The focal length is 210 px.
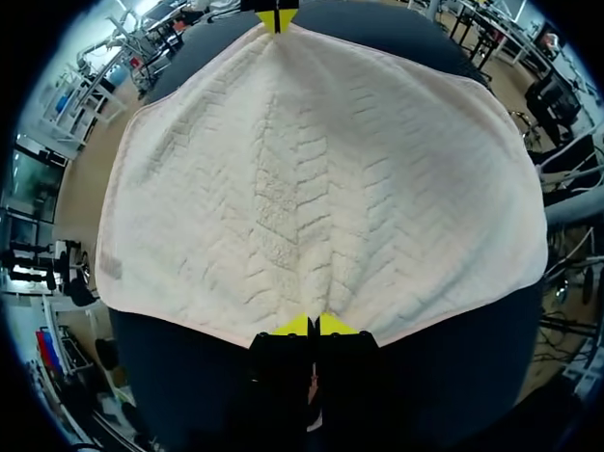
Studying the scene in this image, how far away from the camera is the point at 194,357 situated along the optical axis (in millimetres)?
174

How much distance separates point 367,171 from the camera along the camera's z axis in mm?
165

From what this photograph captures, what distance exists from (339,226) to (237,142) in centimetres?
13.5

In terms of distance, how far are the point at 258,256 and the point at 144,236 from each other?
176 millimetres

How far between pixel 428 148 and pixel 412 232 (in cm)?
10.2

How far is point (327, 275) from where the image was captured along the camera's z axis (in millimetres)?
152

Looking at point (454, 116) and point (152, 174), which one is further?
point (152, 174)

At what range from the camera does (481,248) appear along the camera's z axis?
148 mm

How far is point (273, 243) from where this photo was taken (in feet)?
0.53

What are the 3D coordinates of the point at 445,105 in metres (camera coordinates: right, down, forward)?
(0.186, -0.164, 0.185)

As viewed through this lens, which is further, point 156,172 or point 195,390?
point 156,172

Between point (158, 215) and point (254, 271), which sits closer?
point (254, 271)

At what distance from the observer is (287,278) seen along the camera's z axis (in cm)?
15.6

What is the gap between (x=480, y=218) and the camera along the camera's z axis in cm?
15.5

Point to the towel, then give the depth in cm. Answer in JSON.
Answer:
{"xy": [314, 178], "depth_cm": 16.9}

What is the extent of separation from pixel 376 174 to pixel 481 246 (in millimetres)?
137

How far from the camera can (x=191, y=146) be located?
8.44 inches

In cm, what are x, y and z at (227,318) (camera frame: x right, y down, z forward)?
(-6.7, 8.0, 15.8)
